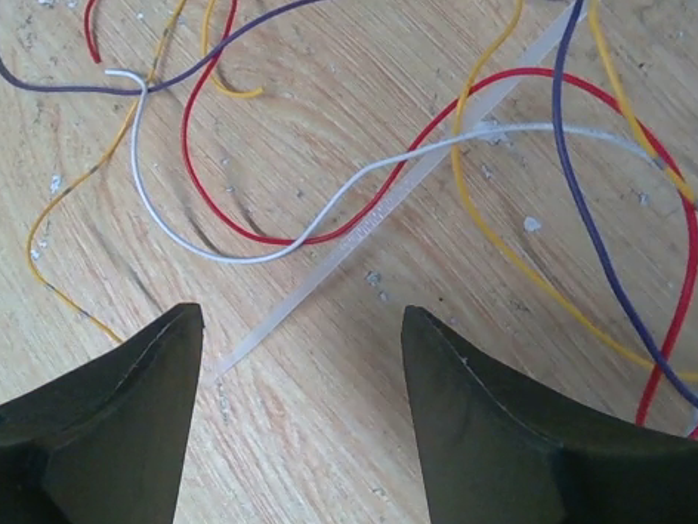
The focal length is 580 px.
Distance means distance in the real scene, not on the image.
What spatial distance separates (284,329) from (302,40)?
0.350 ft

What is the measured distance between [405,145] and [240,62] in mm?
72

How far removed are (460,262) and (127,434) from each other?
0.130m

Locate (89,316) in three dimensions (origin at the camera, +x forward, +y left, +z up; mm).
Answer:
(218, 100, -21)

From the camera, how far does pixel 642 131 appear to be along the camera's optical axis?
0.188 m

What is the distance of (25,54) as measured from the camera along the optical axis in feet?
0.774

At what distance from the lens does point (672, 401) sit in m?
0.180

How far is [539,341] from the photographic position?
0.189m

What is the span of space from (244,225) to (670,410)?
5.92 inches

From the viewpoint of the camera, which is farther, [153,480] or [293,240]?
[293,240]

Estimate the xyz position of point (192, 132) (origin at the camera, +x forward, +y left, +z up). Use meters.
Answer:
(0.218, 0.060, 0.049)

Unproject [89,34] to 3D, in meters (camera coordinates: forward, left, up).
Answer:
(0.231, 0.107, 0.094)

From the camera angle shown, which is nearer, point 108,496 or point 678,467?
point 678,467

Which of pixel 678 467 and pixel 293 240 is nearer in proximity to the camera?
pixel 678 467

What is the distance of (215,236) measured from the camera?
0.212 metres

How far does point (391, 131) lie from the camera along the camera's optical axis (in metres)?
0.204

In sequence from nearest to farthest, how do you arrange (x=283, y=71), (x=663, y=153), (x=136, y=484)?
(x=136, y=484)
(x=663, y=153)
(x=283, y=71)

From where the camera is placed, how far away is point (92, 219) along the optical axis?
222 mm

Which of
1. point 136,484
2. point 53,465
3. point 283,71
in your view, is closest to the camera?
point 53,465

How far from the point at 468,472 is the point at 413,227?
0.120m

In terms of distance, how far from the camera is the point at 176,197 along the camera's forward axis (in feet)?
0.711

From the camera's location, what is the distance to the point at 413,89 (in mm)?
205

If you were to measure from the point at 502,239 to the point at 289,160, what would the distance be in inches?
3.13
